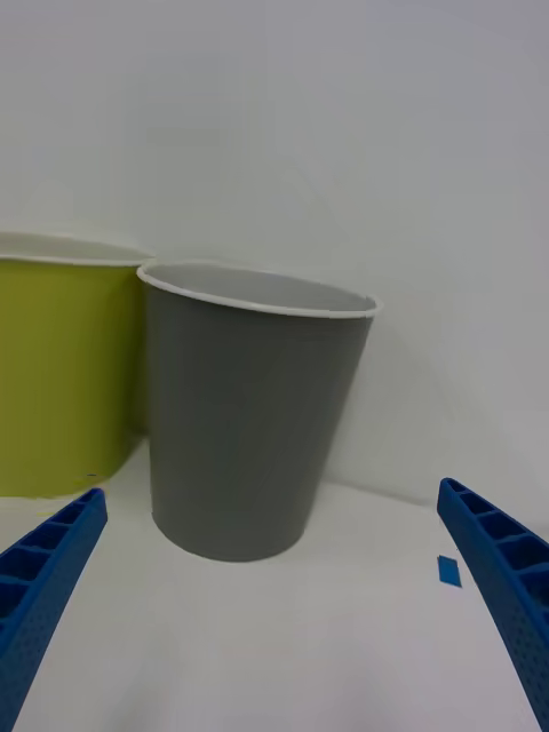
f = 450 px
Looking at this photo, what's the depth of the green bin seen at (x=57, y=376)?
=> The green bin seen at (x=57, y=376) sits about 0.386 m away.
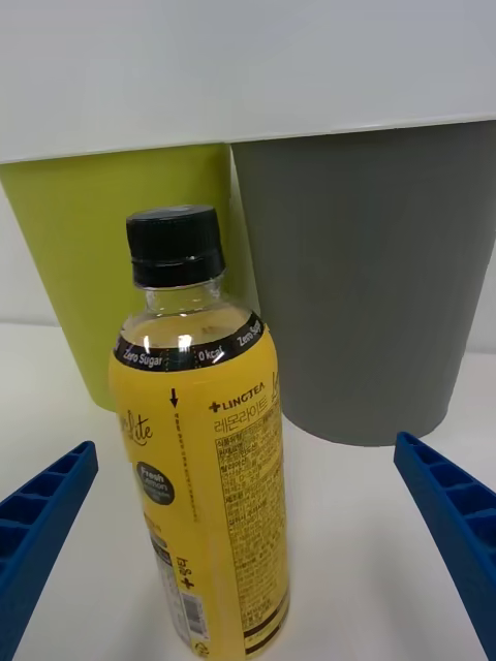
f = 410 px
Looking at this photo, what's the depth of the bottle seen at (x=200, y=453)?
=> The bottle seen at (x=200, y=453) sits about 0.133 m away.
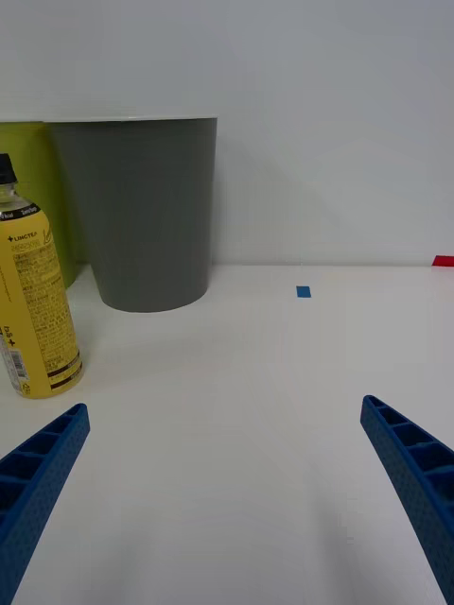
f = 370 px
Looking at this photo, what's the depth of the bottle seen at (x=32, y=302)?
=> The bottle seen at (x=32, y=302) sits about 0.296 m away.
